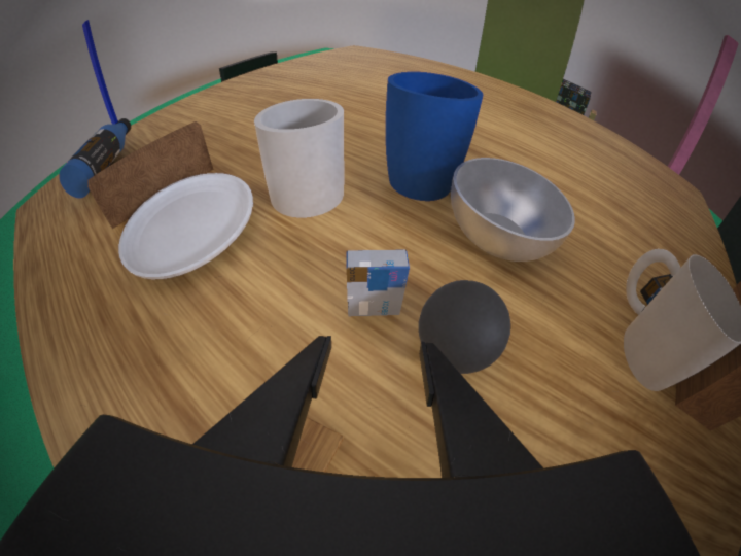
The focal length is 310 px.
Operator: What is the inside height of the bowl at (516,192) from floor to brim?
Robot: Roughly 0.047 m.
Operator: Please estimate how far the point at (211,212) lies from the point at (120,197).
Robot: Roughly 0.115 m.
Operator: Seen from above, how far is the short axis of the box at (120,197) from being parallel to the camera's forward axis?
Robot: Roughly 44 degrees.
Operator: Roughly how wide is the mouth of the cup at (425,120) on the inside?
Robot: Roughly 0.073 m.
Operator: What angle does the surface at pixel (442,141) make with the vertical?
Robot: Roughly 2 degrees.
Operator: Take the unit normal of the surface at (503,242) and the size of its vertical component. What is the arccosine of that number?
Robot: Roughly 83 degrees.
